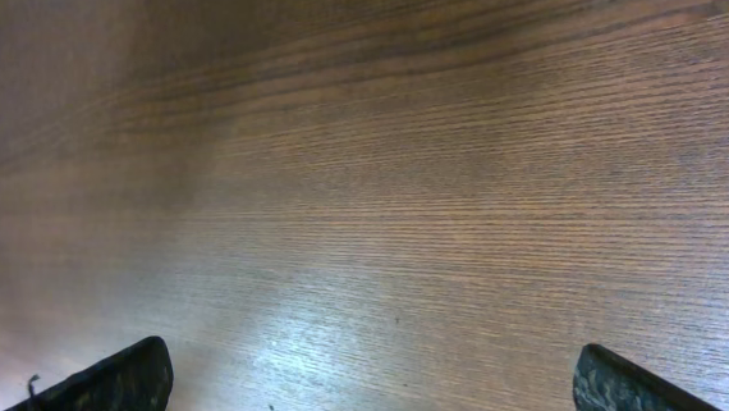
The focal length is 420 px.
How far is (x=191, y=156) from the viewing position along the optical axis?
30.6cm

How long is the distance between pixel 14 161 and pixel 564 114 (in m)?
0.55

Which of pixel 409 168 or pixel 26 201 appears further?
pixel 26 201

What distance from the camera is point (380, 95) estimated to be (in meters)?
0.22

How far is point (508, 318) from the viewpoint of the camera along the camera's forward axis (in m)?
0.20

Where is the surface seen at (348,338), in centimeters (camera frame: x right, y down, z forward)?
(-1.0, 8.4, 26.0)

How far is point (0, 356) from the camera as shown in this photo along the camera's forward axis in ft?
2.00

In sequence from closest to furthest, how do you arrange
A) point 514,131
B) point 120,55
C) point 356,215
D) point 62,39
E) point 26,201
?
point 514,131 < point 356,215 < point 120,55 < point 62,39 < point 26,201

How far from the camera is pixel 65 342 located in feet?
1.59

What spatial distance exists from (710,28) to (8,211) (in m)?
0.65

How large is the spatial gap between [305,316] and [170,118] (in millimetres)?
176

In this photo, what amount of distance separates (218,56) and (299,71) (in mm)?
69

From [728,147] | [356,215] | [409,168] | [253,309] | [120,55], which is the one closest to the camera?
[728,147]

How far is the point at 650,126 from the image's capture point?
159mm

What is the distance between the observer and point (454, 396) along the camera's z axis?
0.748 feet

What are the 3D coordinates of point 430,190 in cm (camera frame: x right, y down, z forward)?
(3.4, -0.8, 21.3)

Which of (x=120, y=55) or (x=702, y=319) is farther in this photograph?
(x=120, y=55)

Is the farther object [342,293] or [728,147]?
[342,293]

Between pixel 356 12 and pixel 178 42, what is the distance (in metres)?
0.15

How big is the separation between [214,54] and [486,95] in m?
0.18

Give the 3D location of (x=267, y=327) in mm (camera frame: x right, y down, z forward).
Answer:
(-69, 87, 298)

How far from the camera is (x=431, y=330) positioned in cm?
22.8

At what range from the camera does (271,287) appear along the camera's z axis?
0.29m
